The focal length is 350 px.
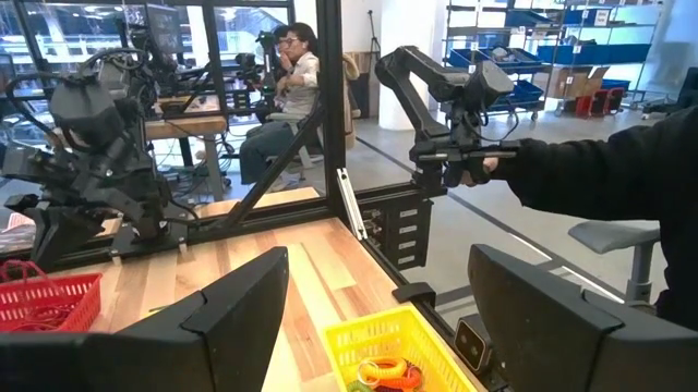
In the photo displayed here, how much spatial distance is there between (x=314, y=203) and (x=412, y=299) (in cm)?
35.0

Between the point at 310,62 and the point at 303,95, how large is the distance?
0.217m

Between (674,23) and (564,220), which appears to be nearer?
(564,220)

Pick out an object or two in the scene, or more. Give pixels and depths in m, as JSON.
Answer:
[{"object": "table", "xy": [311, 261], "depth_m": 0.606}]

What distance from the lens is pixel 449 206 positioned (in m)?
2.810

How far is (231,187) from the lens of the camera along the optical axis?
9.043ft

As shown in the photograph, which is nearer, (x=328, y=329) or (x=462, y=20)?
(x=328, y=329)

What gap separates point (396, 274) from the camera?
1.862ft

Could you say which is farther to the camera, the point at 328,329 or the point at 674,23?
the point at 674,23

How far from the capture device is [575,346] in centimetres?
6.4

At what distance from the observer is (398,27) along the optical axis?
4060mm

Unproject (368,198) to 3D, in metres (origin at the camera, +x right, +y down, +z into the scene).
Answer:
(0.037, -0.002, 0.791)

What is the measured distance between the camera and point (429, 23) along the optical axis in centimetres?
401.5

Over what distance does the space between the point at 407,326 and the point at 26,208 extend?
48.4cm

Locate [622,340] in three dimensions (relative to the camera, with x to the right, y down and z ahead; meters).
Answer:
(0.043, 0.022, 0.055)

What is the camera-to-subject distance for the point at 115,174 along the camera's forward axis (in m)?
0.465

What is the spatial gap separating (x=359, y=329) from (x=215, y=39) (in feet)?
6.819

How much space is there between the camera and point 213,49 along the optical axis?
6.763ft
